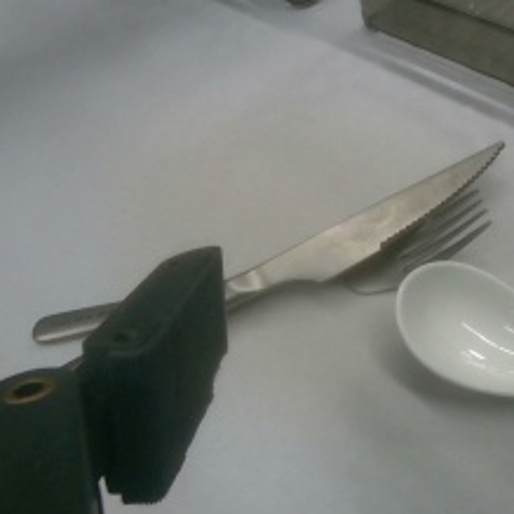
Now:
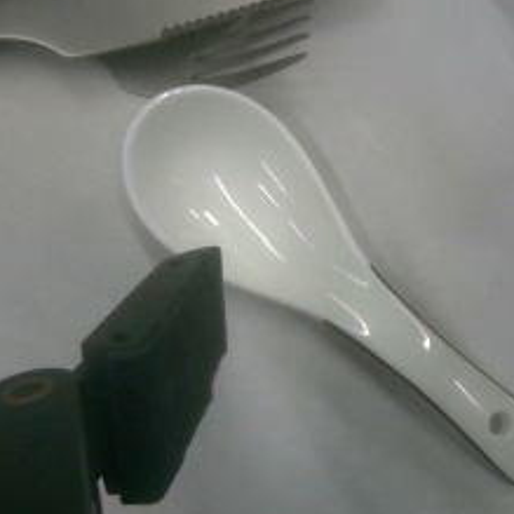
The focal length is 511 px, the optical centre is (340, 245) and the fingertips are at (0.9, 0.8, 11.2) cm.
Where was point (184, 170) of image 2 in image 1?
[439, 323]
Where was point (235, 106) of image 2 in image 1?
[455, 270]
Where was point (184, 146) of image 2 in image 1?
[433, 306]
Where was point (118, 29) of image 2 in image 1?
[349, 255]
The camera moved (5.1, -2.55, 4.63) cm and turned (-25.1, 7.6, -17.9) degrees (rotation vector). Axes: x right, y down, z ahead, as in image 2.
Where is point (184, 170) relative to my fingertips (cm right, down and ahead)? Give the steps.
In image 1: (439, 323)
Lens distortion: small
Corrected for the turn = (439, 323) rotated by (25.1, -7.6, 17.9) degrees = (378, 115)
Disparity in x = 378 − 184 = 194 px
Pixels from centre = 378 − 340 = 38 px
Depth = (focal length × move right − pixels from centre × move ahead) / disparity = (511 × 5.1 − 38 × 4.63) / 194 = (2606.1 − 175.94) / 194 = 2430.16 / 194 = 12.5 cm
Right of the camera = (x − centre x) × depth / focal length = (184 − 340) × 12.5 / 511 = -3.8 cm
Down from the camera = (y − centre y) × depth / focal length = (170 − 245) × 12.5 / 511 = -1.8 cm
Offset = (right, down, depth) − fingertips = (-3.8, -1.8, 12.5) − (0.9, 0.8, 11.2) = (-4.7, -2.6, 1.3) cm
Between the fingers? no
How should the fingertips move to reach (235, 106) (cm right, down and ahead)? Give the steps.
In image 1: (455, 270)
Lens distortion: small
Corrected for the turn = (455, 270) rotated by (25.1, -7.6, 17.9) degrees = (413, 67)
Disparity in x = 413 − 235 = 178 px
Pixels from centre = 413 − 340 = 73 px
Depth = (focal length × move right − pixels from centre × move ahead) / disparity = (511 × 5.1 − 73 × 4.63) / 178 = (2606.1 − 337.99) / 178 = 2268.11 / 178 = 12.7 cm
Right of the camera = (x − centre x) × depth / focal length = (235 − 340) × 12.7 / 511 = -2.6 cm
Down from the camera = (y − centre y) × depth / focal length = (106 − 245) × 12.7 / 511 = -3.5 cm
Offset = (right, down, depth) − fingertips = (-2.6, -3.5, 12.7) − (0.9, 0.8, 11.2) = (-3.5, -4.3, 1.5) cm
Between the fingers? no
